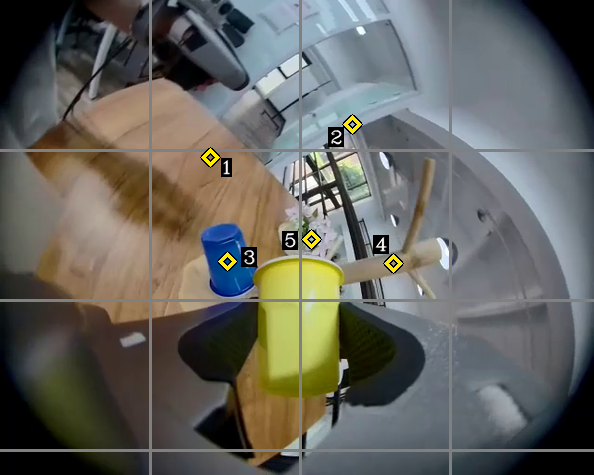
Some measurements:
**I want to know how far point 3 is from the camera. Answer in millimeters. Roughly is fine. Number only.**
147

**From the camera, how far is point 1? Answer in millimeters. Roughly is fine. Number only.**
317

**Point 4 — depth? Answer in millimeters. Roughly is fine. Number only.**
105

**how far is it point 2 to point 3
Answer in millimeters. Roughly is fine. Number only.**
1915

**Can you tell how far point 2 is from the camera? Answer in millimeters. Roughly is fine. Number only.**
1348

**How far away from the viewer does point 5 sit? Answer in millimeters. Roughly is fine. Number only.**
384

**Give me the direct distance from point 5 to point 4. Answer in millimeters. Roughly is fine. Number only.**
283

